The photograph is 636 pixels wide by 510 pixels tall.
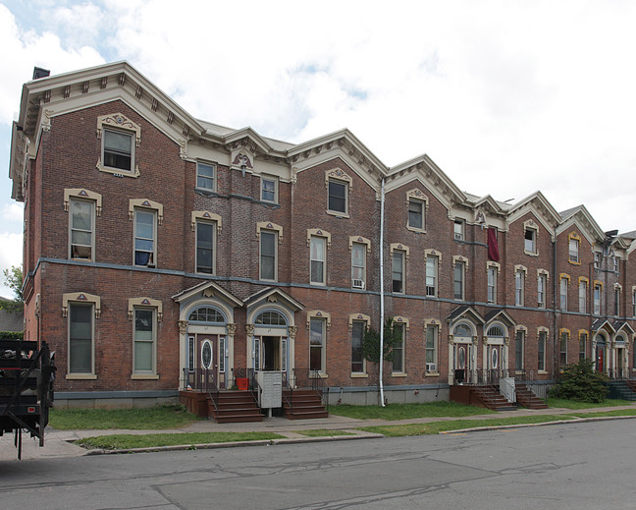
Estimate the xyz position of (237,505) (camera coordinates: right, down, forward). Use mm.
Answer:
(-1228, 3798, 9497)

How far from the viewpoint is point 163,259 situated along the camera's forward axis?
2342 cm

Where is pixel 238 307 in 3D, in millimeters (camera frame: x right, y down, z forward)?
(-3138, 2064, 24795)

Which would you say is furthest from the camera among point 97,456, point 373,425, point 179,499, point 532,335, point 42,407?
point 532,335

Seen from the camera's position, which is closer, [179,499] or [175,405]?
[179,499]

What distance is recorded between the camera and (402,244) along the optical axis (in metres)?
30.9

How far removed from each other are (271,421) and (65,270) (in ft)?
28.9

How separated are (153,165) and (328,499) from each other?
16.6m

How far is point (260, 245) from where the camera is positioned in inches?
1031

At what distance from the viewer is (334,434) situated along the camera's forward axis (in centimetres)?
1903

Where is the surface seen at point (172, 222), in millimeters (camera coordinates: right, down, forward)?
(-5550, -1237, 23754)

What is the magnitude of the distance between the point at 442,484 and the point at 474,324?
74.8ft

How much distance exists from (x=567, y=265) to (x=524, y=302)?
524 cm

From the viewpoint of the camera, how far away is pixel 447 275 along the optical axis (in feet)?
108

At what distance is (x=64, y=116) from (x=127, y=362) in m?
8.89

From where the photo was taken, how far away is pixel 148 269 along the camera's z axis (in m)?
23.0

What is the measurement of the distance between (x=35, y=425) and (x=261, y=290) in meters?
14.2

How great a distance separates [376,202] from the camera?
1183 inches

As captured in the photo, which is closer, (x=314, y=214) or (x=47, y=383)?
(x=47, y=383)

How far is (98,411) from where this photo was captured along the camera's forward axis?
20541 mm

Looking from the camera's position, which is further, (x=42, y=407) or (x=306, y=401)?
(x=306, y=401)

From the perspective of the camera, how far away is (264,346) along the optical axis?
25897mm

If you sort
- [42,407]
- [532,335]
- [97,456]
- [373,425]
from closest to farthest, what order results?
[42,407] < [97,456] < [373,425] < [532,335]
